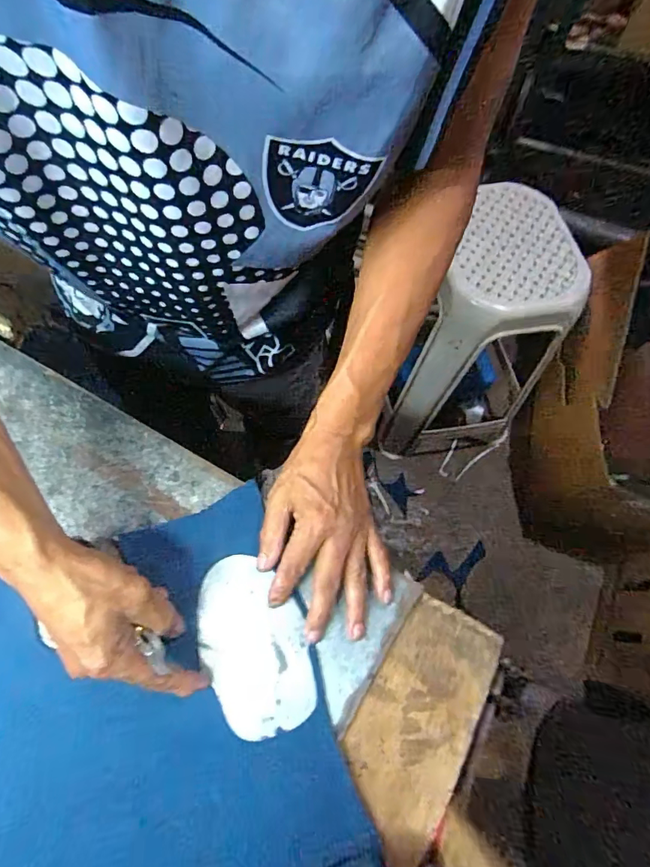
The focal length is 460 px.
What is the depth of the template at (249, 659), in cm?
37.0
